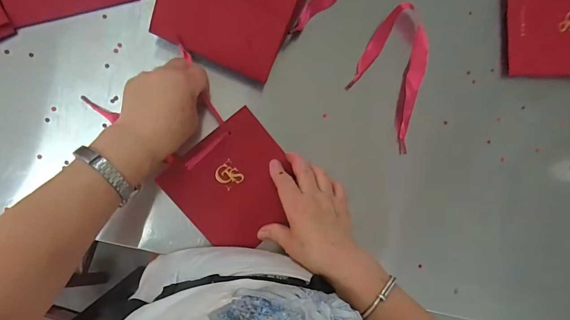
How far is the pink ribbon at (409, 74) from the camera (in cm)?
43.9
